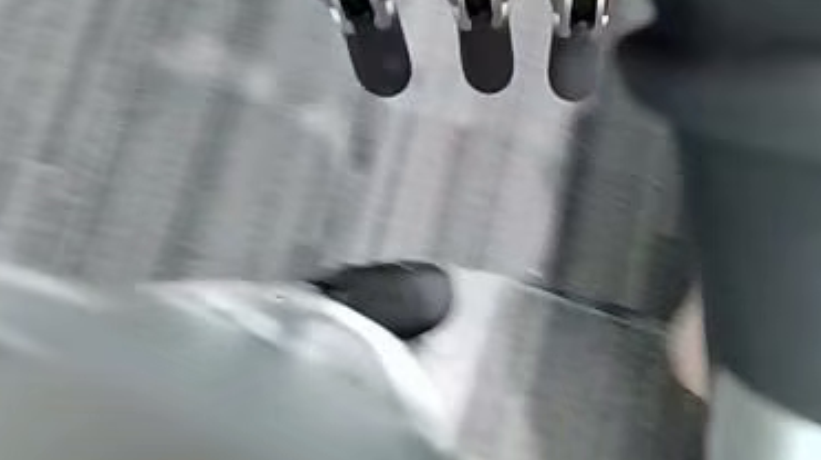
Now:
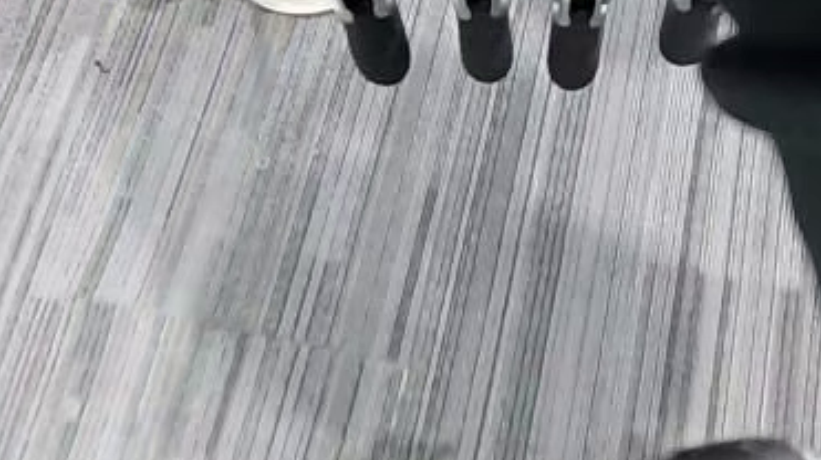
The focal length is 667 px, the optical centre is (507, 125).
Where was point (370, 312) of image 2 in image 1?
[24, 111]
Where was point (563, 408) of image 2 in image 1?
[229, 213]
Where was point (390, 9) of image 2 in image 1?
on the gripper
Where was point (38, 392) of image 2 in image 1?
out of view
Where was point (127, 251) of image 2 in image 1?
out of view
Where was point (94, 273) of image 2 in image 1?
out of view
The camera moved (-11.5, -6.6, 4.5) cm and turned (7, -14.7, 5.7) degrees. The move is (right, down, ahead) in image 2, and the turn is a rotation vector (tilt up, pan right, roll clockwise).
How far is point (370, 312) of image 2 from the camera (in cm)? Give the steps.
Match in image 1: (24, 111)
Lens distortion: small
With the camera's turn undone = (24, 111) rotated by (-7, 14.7, -5.7) degrees = (250, 224)
Disparity in x = 250 − 370 = -120 px
Pixels from centre = 250 − 507 = -257 px
Depth = (focal length × move right − pixels from centre × move ahead) / disparity = (667 × (-11.5) − (-257) × 4.5) / (-120) = (-7670.5 − (-1156.5)) / (-120) = -6514 / (-120) = 54.3 cm
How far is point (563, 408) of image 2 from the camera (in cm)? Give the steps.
Match in image 1: (229, 213)
Lens distortion: small
With the camera's turn undone = (229, 213) rotated by (-7, 14.7, -5.7) degrees = (423, 307)
Disparity in x = 423 − 563 = -140 px
Pixels from centre = 423 − 507 = -84 px
Depth = (focal length × move right − pixels from centre × move ahead) / disparity = (667 × (-11.5) − (-84) × 4.5) / (-140) = (-7670.5 − (-378)) / (-140) = -7292.5 / (-140) = 52.1 cm
